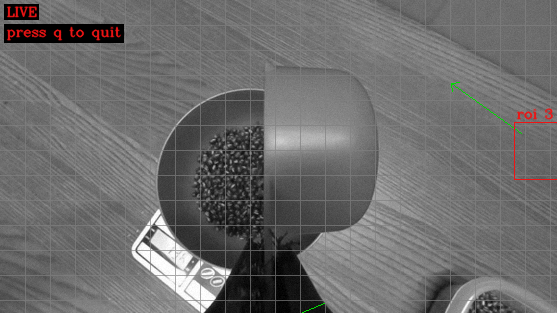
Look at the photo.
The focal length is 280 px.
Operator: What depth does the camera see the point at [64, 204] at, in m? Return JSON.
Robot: {"value_m": 0.350}
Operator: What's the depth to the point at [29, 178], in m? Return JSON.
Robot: {"value_m": 0.357}
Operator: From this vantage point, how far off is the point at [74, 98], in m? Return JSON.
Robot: {"value_m": 0.383}
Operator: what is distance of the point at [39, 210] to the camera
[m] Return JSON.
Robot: {"value_m": 0.348}
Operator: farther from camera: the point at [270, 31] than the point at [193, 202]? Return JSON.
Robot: {"value": true}
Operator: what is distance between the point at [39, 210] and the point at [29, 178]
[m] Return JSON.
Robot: {"value_m": 0.044}
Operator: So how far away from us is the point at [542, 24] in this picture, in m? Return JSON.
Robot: {"value_m": 0.331}
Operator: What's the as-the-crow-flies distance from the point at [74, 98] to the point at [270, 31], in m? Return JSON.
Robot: {"value_m": 0.288}
